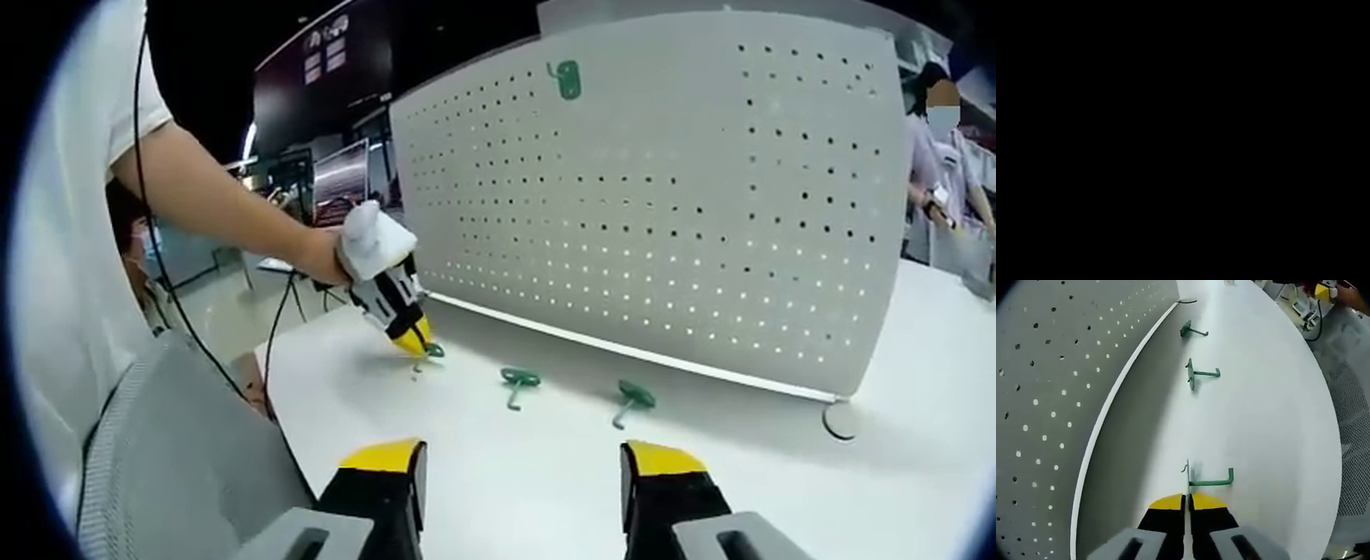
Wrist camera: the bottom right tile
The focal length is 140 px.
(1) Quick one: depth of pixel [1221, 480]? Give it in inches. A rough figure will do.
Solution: 5 inches
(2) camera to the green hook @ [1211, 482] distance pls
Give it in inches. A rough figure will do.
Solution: 5 inches
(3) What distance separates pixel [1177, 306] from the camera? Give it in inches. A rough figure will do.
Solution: 13 inches
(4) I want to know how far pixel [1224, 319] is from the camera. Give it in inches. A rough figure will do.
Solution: 10 inches
